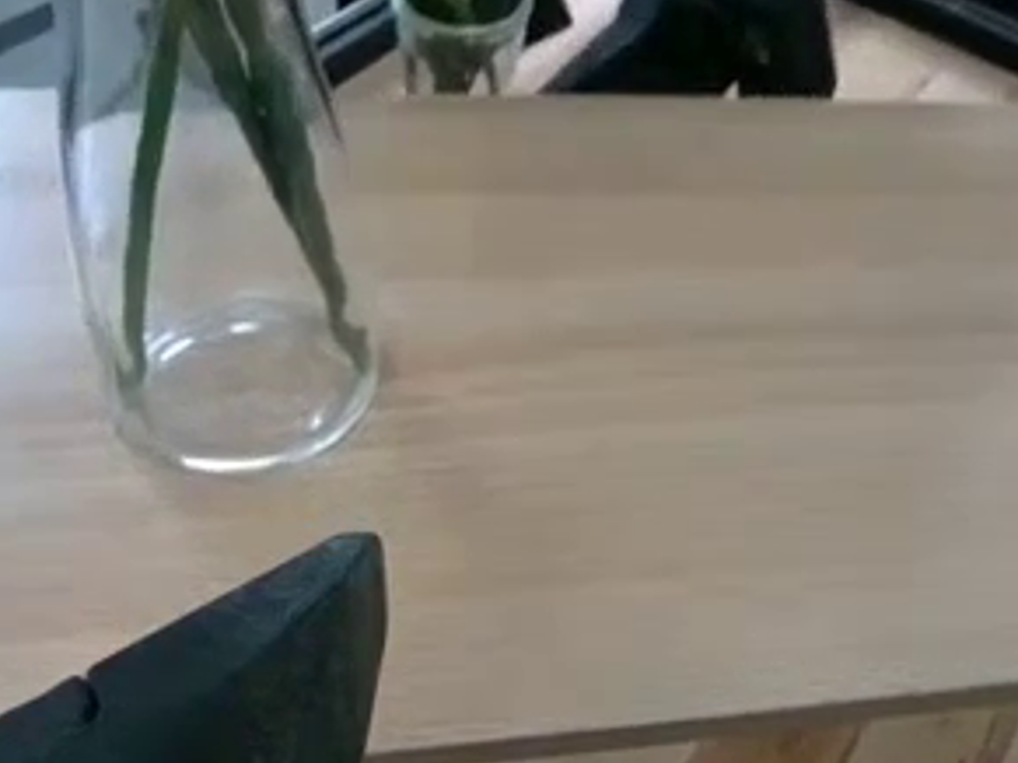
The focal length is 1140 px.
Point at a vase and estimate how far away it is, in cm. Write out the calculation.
Pixel: (201, 152)
Edge pixels: (62, 126), (326, 90)
Apparent size = √((326 - 62)² + (126 - 90)²) = 266 px
Physical size ≈ 4.5 cm
Distance from the camera = focal length · physical size / apparent size = 1140 · 4.5 / 266 = 19.3 cm
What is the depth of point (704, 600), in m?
0.234
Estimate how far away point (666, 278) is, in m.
0.295
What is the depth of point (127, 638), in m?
0.210
